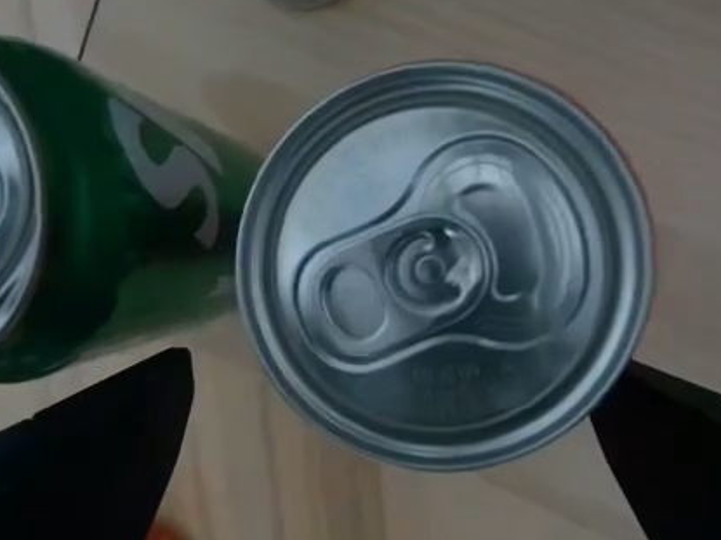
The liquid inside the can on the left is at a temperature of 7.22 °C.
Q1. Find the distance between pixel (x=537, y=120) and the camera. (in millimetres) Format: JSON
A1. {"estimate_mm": 73}

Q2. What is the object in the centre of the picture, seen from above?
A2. It is a drink can with a pull tab on its lid.

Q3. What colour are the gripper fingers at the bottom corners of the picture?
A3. The gripper fingers are black.

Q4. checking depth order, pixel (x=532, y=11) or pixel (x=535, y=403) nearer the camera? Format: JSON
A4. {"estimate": "pixel (x=535, y=403)"}

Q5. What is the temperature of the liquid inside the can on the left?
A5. The liquid inside the can on the left is at 7.22 °C.

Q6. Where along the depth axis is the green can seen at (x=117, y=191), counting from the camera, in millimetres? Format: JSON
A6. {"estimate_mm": 98}

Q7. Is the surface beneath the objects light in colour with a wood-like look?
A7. Yes, the surface is light in colour and looks like wood.

